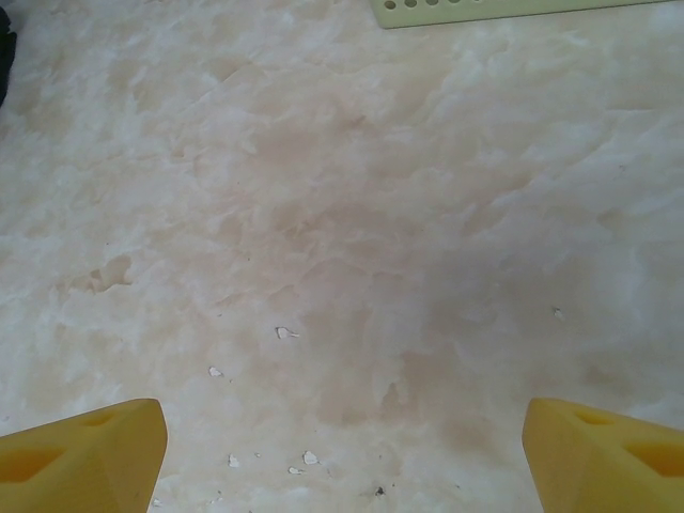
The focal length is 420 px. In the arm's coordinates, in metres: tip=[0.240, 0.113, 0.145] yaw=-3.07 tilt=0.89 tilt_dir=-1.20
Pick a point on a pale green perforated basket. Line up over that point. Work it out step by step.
Pale green perforated basket: at (425, 16)
Spot straight below the gripper: (435, 426)
Offset right in the image ≈ 0.019 m, after correcting for the viewing angle (in raw pixels, the point is left of the landing spot)
Offset up in the image ≈ 0.268 m
Image right, in the arm's axes = (cos(yaw), sin(yaw)) = (cos(-3.07), sin(-3.07)) = (-0.997, -0.072)
Image up, in the arm's axes = (-sin(yaw), cos(yaw)) = (0.072, -0.997)
Move = offset right · image right + offset up · image up = 0.019 · (-0.997, -0.072) + 0.268 · (0.072, -0.997) = (0.000, -0.269) m
Target = tip + move = (0.240, 0.113) + (0.000, -0.269) = (0.240, -0.156) m
Distance to move = √(0.000² + (-0.269)²) = 0.269 m
Lined up already (within 0.02 m)? 0.269 ≥ 0.02, so no
